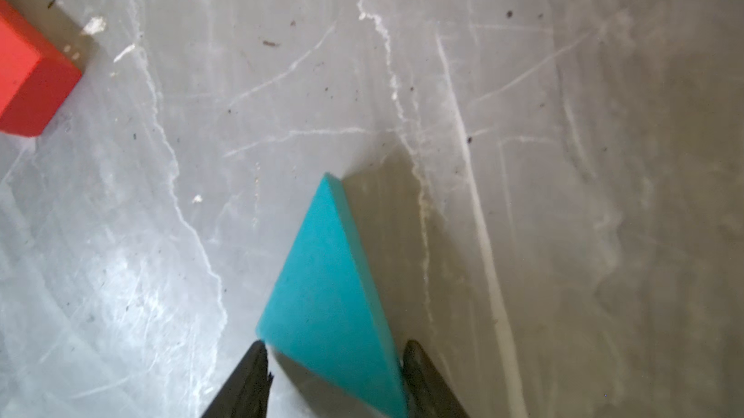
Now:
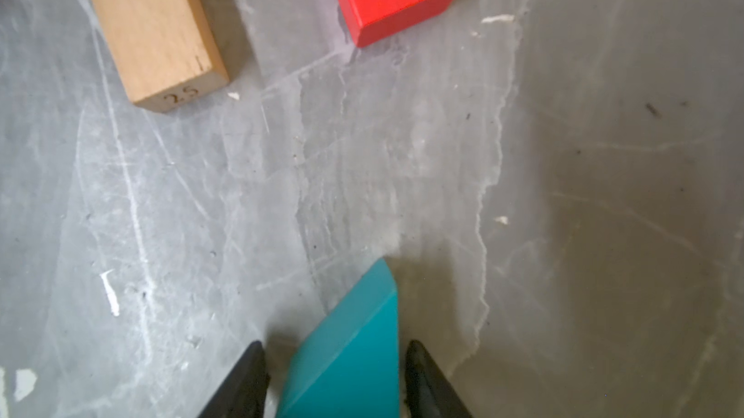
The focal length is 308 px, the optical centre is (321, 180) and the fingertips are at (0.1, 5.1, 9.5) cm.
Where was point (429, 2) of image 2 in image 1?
[37, 80]
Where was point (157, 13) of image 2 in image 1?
out of view
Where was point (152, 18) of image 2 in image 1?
out of view
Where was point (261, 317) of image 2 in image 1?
[53, 384]
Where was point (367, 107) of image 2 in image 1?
[61, 175]
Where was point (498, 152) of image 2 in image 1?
[168, 149]
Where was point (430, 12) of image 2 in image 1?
[71, 80]
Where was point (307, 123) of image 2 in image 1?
[25, 212]
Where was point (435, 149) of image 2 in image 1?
[122, 176]
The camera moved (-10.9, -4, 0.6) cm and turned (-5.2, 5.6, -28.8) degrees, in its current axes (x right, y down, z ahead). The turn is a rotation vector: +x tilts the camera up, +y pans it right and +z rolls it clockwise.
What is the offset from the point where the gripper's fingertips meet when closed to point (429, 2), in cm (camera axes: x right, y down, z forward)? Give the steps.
In image 1: (37, 80)
Lens distortion: small
Corrected for the turn = (37, 80) rotated by (5.2, -5.6, 28.8) degrees = (65, -117)
Shift in x = 65 − 429 = -364 px
Pixels from centre = 65 − 321 = -256 px
Depth = (focal length × move right − pixels from centre × move ahead) / shift = (308 × (-10.9) − (-256) × 0.6) / (-364) = (-3357.2 − (-153.6)) / (-364) = -3203.6 / (-364) = 8.8 cm
Right of the camera ≈ 3.1 cm
Down from the camera ≈ -4.8 cm
From the fingertips = (right, down, depth) − fingertips = (3.1, -4.8, 8.8) − (0.1, 5.1, 9.5) = (3.0, -9.9, -0.7) cm
Would the fingertips close on that exact spot? no
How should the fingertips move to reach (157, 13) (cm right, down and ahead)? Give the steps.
In image 1: out of view, so can't triangulate
Estimated depth ≈ 8.5 cm
Right of the camera ≈ -4.5 cm
Down from the camera ≈ -4.3 cm
From the fingertips = (right, down, depth) − fingertips = (-4.5, -4.3, 8.5) − (0.1, 5.1, 9.5) = (-4.6, -9.4, -1.0) cm
Would the fingertips close on that exact spot? no
